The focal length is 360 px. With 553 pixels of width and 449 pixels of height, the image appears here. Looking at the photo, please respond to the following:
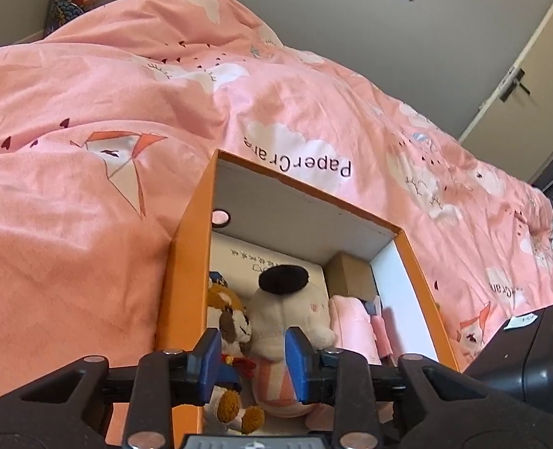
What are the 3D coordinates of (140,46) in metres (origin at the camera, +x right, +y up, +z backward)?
(-0.243, 0.331, -0.572)

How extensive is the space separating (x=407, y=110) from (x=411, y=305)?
0.98m

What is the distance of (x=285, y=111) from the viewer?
0.54 metres

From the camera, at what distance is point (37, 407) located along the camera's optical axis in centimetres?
5.8

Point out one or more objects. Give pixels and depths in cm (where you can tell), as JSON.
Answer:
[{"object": "door", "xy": [542, 53]}, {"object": "pink patterned duvet", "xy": [60, 198], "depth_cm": 23.8}]

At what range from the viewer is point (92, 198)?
25.5 cm

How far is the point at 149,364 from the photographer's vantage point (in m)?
0.09

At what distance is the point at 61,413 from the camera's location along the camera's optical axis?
59 mm

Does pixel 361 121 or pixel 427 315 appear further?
pixel 361 121

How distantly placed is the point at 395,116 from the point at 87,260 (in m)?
1.08

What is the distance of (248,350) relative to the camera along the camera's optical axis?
262 millimetres

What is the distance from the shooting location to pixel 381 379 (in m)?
0.09

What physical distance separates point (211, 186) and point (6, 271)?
0.478 ft

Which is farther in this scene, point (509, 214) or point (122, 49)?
point (509, 214)

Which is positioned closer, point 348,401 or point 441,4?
point 348,401

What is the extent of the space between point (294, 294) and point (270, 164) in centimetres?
27.7

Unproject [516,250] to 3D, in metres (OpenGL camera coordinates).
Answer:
(0.655, -0.057, -0.822)

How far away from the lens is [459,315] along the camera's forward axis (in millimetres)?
491
